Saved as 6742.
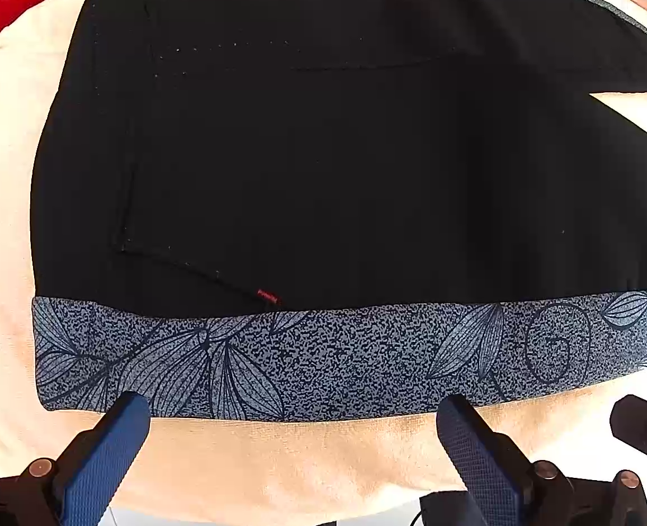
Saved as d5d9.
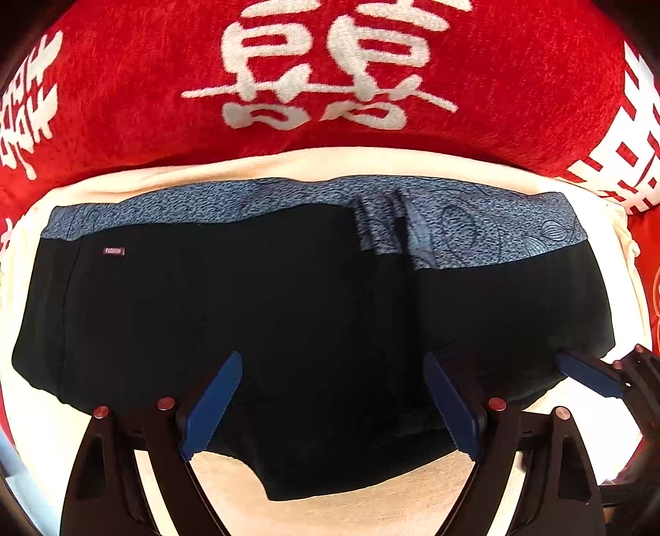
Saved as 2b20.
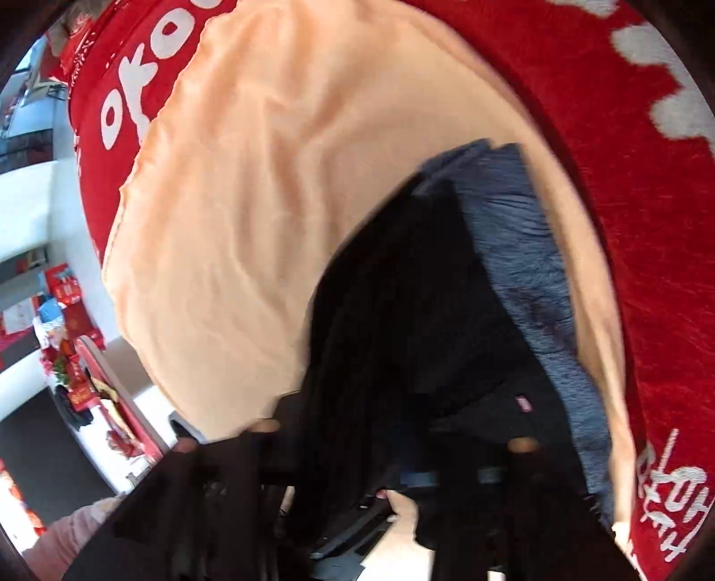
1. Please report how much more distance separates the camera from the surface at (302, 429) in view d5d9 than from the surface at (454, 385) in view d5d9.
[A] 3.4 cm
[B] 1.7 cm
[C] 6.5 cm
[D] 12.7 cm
C
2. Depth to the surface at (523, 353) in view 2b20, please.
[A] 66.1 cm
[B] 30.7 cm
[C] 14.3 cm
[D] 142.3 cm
C
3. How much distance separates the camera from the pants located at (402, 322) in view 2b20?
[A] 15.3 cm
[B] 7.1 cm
A
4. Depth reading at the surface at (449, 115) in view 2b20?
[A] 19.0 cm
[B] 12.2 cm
B
